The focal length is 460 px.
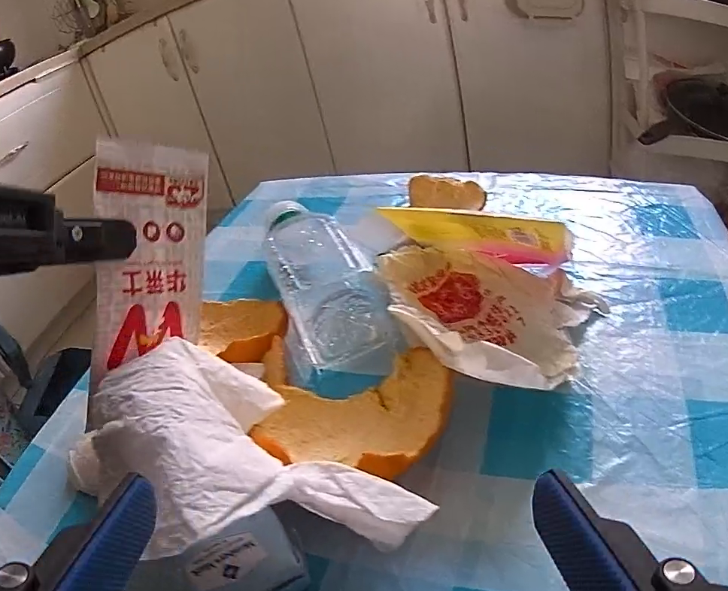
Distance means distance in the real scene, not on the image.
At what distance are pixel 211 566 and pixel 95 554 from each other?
0.254 ft

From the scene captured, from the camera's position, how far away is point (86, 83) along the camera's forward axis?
1.193 meters

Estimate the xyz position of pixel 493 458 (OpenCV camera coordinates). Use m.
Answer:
(0.062, 0.076, 0.204)

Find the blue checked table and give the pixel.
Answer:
(608, 507)

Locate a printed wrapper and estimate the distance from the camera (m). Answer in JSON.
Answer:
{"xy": [480, 312], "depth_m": 0.265}

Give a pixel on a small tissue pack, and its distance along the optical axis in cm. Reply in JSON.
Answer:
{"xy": [247, 575], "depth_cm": 13.6}

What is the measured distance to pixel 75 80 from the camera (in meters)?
1.149

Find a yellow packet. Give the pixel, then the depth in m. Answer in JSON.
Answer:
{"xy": [480, 233], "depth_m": 0.264}

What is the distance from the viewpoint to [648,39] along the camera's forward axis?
0.756 meters

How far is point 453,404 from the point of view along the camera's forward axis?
0.771 ft

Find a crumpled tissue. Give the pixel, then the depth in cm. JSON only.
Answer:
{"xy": [201, 440], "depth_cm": 14.2}

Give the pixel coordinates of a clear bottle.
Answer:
(329,289)

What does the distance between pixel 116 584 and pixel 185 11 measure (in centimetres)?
133.7

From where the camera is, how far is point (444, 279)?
0.290 metres

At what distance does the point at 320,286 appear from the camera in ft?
0.824

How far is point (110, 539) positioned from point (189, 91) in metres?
1.361

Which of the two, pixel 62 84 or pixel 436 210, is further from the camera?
pixel 62 84

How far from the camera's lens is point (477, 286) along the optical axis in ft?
0.872

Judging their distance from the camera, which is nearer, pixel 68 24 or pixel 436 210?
pixel 436 210

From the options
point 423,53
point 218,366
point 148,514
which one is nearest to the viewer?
point 148,514

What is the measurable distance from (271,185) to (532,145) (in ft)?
2.510

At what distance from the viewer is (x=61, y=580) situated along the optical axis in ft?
0.190

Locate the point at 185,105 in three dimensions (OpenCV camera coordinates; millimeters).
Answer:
(-514, -574, 1217)
